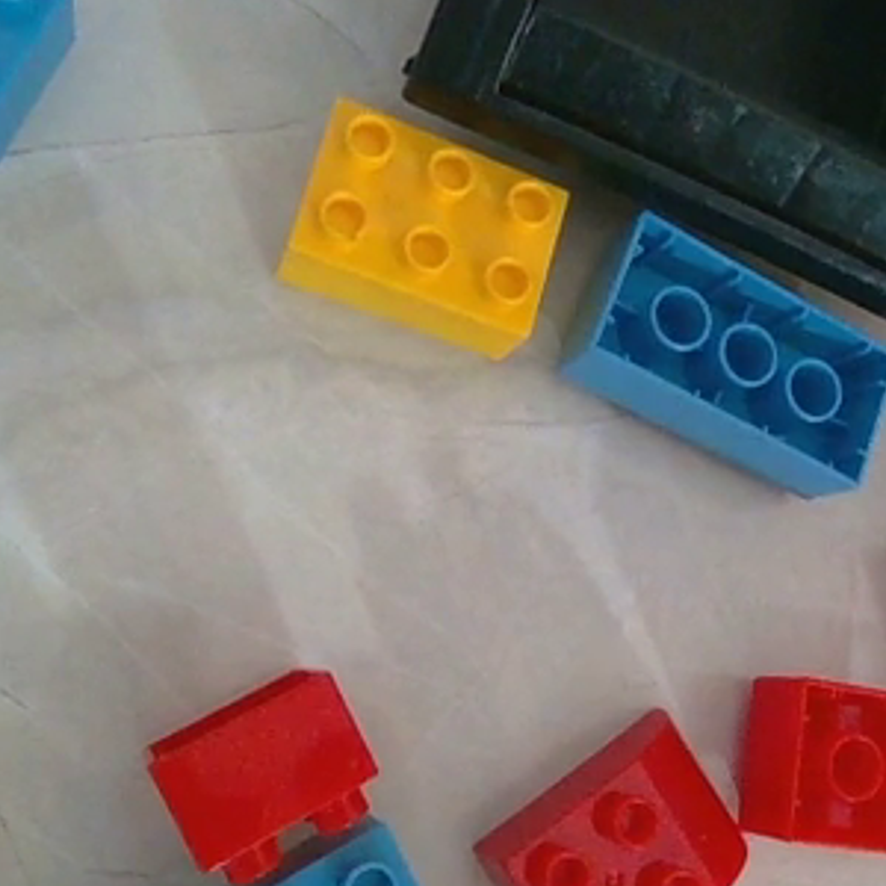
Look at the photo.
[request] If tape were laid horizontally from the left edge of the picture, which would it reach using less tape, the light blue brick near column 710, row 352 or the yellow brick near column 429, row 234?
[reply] The yellow brick.
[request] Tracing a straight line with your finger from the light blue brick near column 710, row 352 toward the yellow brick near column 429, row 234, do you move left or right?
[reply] Left.
